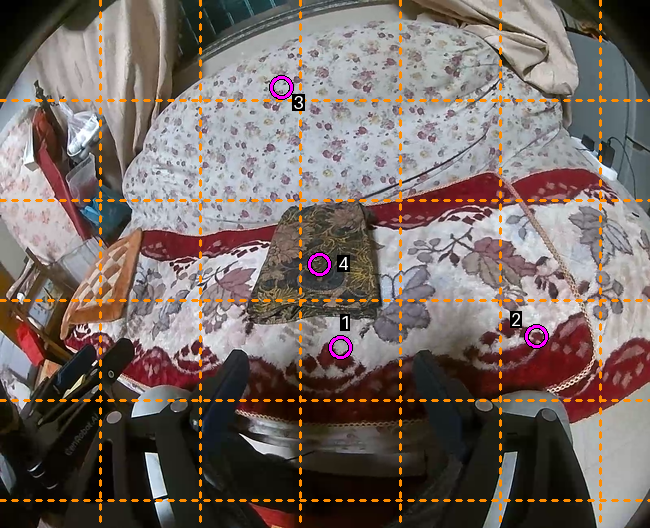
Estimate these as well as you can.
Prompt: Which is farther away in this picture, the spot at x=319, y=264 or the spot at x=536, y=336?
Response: the spot at x=319, y=264

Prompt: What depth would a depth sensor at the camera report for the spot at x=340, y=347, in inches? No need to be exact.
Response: ~14 in

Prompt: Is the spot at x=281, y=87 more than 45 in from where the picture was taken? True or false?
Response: false

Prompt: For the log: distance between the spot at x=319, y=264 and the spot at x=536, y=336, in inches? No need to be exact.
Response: ~15 in

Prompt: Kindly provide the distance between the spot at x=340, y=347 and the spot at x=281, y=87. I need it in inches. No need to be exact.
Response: ~27 in

